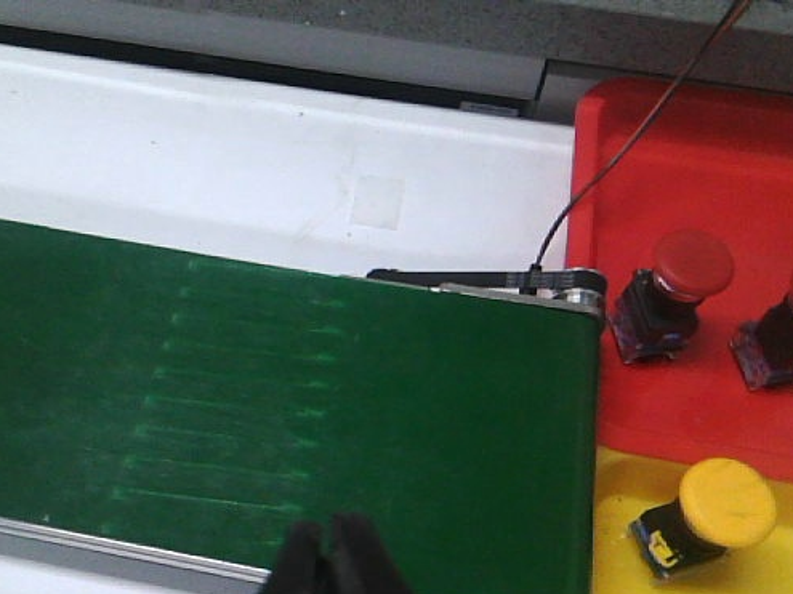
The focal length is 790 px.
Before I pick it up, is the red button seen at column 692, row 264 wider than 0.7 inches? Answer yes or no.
Yes.
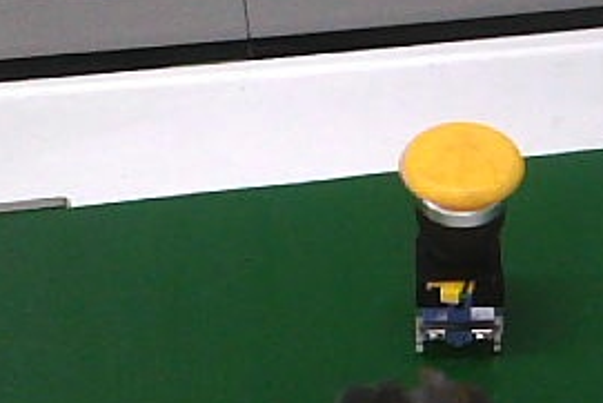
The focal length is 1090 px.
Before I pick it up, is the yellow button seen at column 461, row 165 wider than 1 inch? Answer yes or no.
Yes.
